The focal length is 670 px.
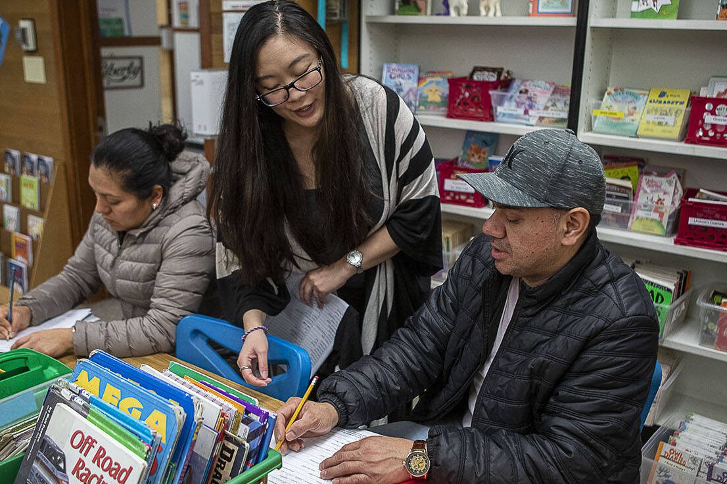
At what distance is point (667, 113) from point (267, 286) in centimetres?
168

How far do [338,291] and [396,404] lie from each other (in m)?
0.45

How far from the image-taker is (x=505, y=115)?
9.45 ft

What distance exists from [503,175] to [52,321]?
4.59 ft

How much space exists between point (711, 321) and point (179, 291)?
194 centimetres

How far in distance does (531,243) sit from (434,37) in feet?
6.90

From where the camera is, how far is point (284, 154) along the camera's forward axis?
5.78ft

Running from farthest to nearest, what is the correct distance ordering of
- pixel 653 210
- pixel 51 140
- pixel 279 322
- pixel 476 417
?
1. pixel 51 140
2. pixel 653 210
3. pixel 279 322
4. pixel 476 417

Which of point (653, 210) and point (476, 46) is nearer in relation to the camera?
point (653, 210)

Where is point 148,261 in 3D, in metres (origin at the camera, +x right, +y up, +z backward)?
(-0.63, -0.06, -1.97)

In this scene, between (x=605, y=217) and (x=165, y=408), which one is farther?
(x=605, y=217)

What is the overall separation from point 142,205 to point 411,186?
0.78 m

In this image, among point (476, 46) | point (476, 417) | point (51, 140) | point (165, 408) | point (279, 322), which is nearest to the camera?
point (165, 408)

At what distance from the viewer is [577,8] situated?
263 cm

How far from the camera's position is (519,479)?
1.21 metres

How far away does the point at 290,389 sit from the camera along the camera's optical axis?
1.64 metres

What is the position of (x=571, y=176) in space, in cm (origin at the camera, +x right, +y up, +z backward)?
(39, 12, -126)

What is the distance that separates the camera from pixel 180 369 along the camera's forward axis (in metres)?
1.38

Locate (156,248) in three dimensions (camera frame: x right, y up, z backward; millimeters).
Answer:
(-603, -19, -1956)

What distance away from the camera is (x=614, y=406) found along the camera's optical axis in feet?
4.07

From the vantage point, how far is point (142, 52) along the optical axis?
13.8 feet

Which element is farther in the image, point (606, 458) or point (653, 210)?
point (653, 210)

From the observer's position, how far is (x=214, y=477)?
1022mm
